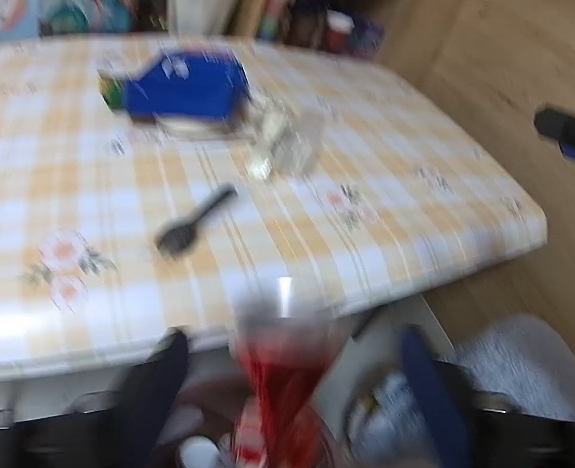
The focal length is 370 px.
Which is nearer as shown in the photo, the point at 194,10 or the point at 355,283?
the point at 355,283

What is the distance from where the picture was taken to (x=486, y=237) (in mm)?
445

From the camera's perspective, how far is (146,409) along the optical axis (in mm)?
82

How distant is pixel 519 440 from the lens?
0.060 metres

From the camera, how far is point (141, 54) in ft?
1.695

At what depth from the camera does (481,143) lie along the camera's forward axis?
805mm

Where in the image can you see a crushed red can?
[280, 391]

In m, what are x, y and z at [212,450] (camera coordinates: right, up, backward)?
(-0.129, -0.368, -0.534)

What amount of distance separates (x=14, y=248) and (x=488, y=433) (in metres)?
0.306

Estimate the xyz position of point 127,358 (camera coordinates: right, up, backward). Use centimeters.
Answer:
(-11.6, -8.9, -23.4)

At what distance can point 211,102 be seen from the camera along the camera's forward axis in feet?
1.168

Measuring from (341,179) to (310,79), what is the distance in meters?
0.297

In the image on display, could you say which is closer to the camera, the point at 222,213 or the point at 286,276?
the point at 286,276

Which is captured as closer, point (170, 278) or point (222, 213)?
point (170, 278)

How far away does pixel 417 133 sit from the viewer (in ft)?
1.983

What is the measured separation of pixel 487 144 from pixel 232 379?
781 millimetres

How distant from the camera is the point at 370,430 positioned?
1.766 feet
